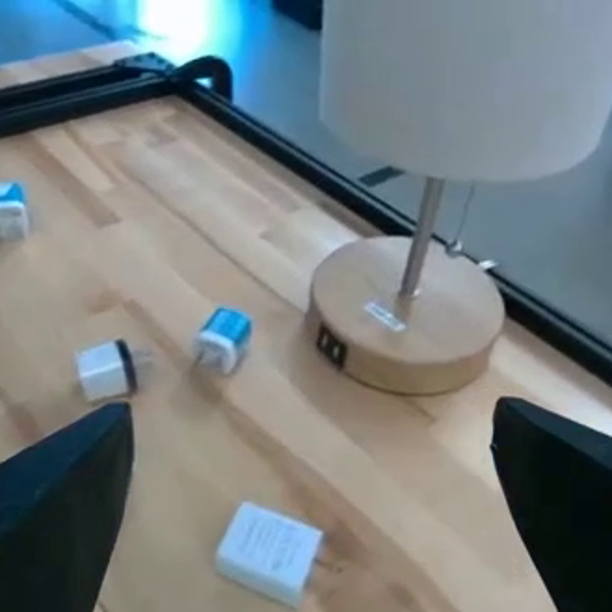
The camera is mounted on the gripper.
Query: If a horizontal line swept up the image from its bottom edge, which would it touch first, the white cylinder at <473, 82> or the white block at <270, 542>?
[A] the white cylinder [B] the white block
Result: B
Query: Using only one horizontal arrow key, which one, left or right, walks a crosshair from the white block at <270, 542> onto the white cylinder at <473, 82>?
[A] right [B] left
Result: A
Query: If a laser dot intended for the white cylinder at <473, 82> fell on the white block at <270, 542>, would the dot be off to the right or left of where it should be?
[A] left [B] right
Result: A
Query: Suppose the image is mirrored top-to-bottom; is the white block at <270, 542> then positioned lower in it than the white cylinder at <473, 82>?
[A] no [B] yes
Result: A
